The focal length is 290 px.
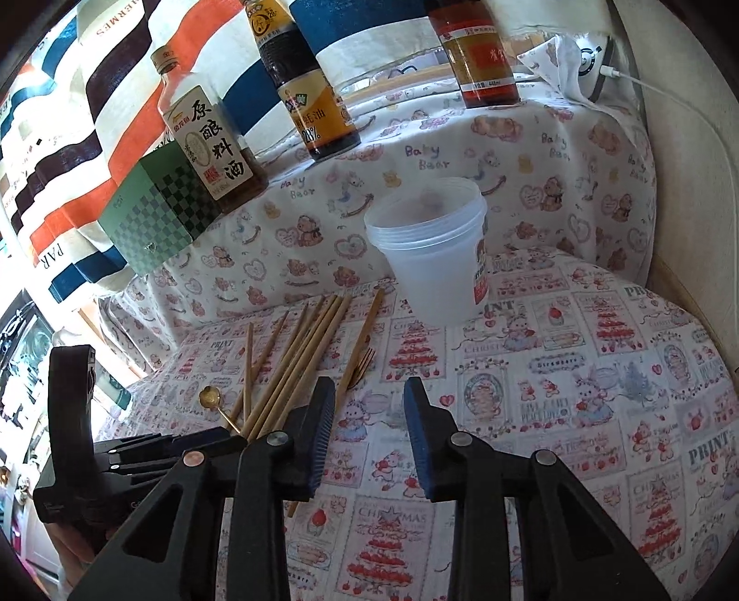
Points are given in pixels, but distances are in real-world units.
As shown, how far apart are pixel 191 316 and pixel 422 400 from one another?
0.454 metres

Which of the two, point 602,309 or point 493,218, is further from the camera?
point 493,218

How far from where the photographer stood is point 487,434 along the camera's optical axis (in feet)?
0.518

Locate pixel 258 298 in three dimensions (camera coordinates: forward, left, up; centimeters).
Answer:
(36.8, 15.3, 1.8)

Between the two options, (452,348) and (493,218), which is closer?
(452,348)

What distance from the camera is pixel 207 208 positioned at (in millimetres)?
312

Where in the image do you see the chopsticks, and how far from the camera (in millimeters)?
(296, 361), 270 millimeters

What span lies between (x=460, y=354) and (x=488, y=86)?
0.256 m

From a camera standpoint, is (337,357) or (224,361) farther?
(224,361)

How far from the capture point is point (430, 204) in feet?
0.792

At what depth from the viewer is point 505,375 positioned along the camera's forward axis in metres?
0.183

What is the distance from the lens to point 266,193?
272mm

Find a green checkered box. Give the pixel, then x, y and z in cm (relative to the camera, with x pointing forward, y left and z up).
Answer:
(157,217), at (26.4, 26.2, 11.6)

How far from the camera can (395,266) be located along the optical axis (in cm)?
21.1

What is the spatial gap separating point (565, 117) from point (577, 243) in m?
0.134

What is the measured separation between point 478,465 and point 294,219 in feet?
0.930

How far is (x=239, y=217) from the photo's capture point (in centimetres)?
28.7

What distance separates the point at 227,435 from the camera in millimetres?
202

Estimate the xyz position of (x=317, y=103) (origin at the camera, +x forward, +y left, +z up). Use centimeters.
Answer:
(22.3, 5.2, 20.8)

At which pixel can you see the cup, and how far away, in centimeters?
(434, 250), 18.3 centimeters
